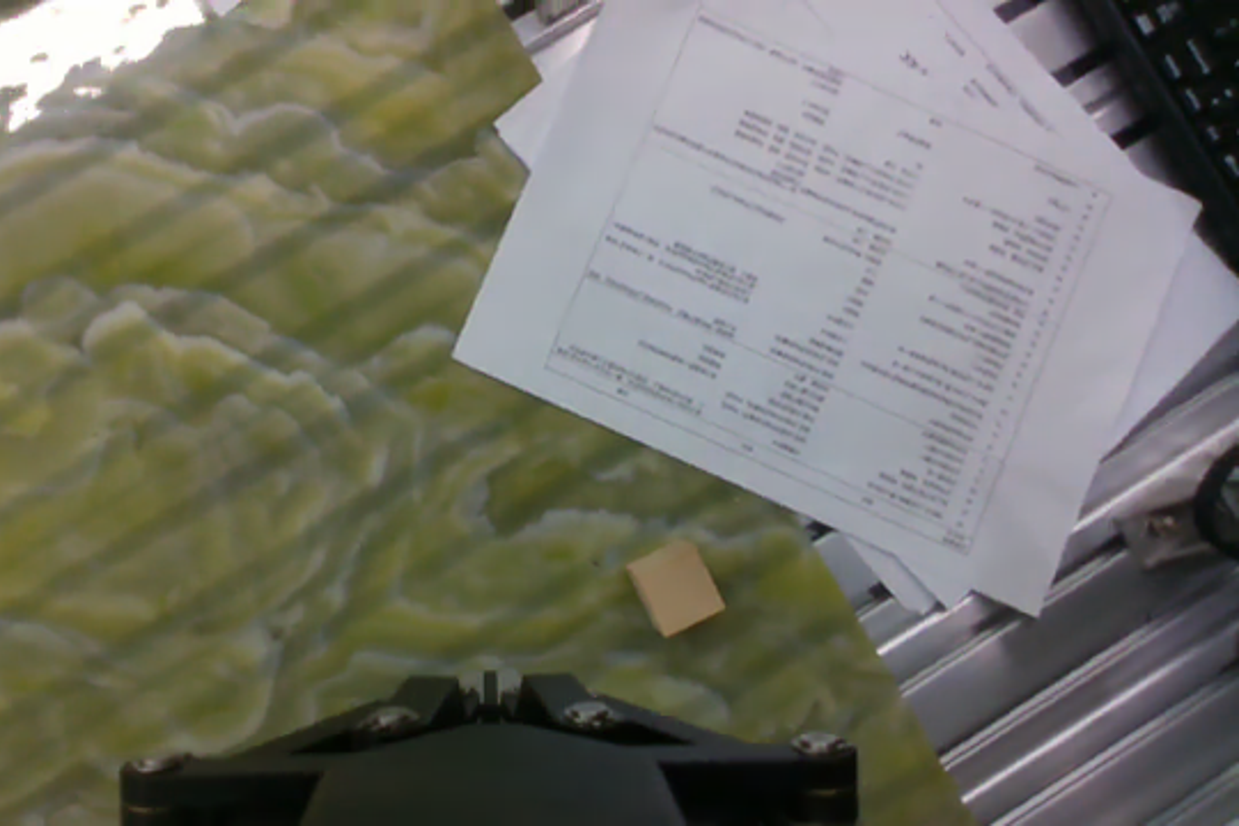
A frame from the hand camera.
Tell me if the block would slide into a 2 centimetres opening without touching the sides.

no

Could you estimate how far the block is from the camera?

about 47.2 centimetres

